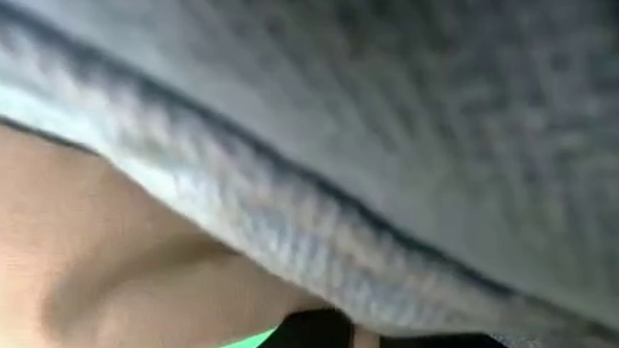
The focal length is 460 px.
The distance from the camera to pixel x=495, y=340 comes out to 6.4 centimeters.
Judging by eye, pixel x=324, y=341 is 6.5 centimeters from the camera.
Looking through the camera, pixel x=272, y=320 is about 8.0 centimeters away.
Taking depth into account, pixel x=272, y=320 and pixel x=332, y=338 are 1.6 centimeters apart.
In this image, the depth of pixel x=332, y=338 is roughly 6.7 centimeters.
The direct distance between pixel x=495, y=340 and pixel x=324, y=341 works out to 2.4 centimeters.
